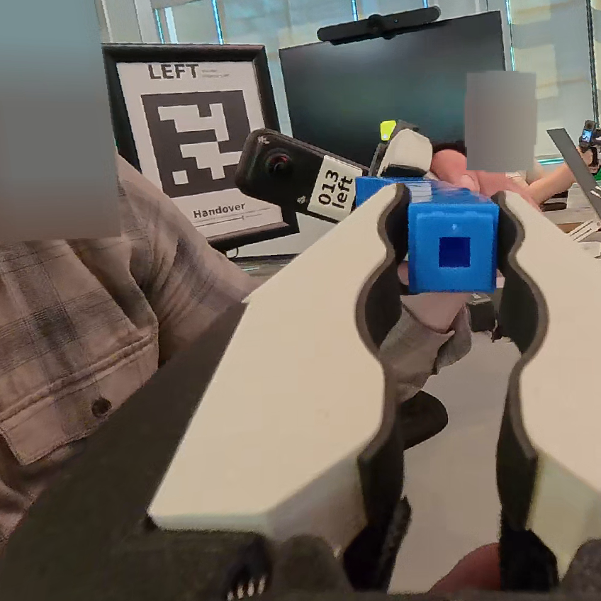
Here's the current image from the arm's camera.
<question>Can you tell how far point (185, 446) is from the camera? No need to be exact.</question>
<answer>8 cm</answer>
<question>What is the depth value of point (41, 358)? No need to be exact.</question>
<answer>43 cm</answer>
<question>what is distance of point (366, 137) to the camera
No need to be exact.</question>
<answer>409 cm</answer>
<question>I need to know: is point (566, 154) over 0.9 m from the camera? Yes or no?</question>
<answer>yes</answer>
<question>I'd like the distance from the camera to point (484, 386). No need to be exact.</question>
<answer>68 cm</answer>
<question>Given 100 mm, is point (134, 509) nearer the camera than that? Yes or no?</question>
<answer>yes</answer>
